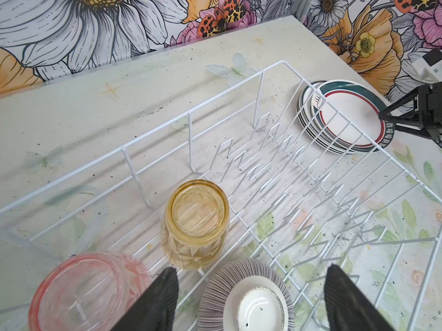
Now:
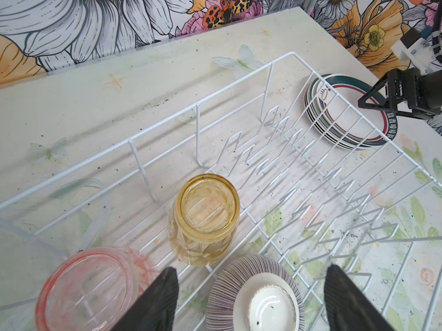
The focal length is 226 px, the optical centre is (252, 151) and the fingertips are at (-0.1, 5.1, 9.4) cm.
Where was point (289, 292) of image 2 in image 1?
[278, 294]
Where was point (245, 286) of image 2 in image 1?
[235, 288]
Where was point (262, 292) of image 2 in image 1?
[251, 294]
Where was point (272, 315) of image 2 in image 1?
[261, 316]
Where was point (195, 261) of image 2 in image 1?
[186, 265]
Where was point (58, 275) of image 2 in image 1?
[51, 279]
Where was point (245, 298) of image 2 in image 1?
[235, 300]
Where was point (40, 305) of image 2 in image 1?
[33, 309]
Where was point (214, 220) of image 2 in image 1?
[206, 224]
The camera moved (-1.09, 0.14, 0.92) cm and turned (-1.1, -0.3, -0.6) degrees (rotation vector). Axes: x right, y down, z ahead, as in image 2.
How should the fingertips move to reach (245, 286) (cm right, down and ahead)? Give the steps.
Same point in image 1: (235, 288)
Lens distortion: small
Without the rotation = (235, 288) rotated by (1.1, 0.3, 0.6) degrees = (235, 282)
Disparity in x = 235 - 245 = -10 px
Pixels from centre = 235 - 252 = -17 px
Depth = (focal length * move right - pixels from centre * move ahead) / disparity = (226 * (-1.09) - (-17) * 0.92) / (-10) = (-246.34 - (-15.64)) / (-10) = -230.7 / (-10) = 23.1 cm
Right of the camera ~ -0.7 cm
Down from the camera ~ 12.9 cm
From the fingertips = (right, down, depth) - fingertips = (-0.7, 12.9, 23.1) - (-0.1, 5.1, 9.4) = (-0.6, 7.8, 13.7) cm
Is that point where the fingertips would close? no
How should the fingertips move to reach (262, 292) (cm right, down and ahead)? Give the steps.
Same point in image 1: (251, 294)
Lens distortion: small
Without the rotation = (251, 294) rotated by (1.1, 0.3, 0.6) degrees = (251, 288)
Disparity in x = 251 - 262 = -11 px
Pixels from centre = 251 - 252 = -1 px
Depth = (focal length * move right - pixels from centre * move ahead) / disparity = (226 * (-1.09) - (-1) * 0.92) / (-11) = (-246.34 - (-0.92)) / (-11) = -245.42 / (-11) = 22.3 cm
Right of the camera ~ 0.9 cm
Down from the camera ~ 13.0 cm
From the fingertips = (right, down, depth) - fingertips = (0.9, 13.0, 22.3) - (-0.1, 5.1, 9.4) = (1.0, 7.9, 12.9) cm
Is that point where the fingertips would close? no
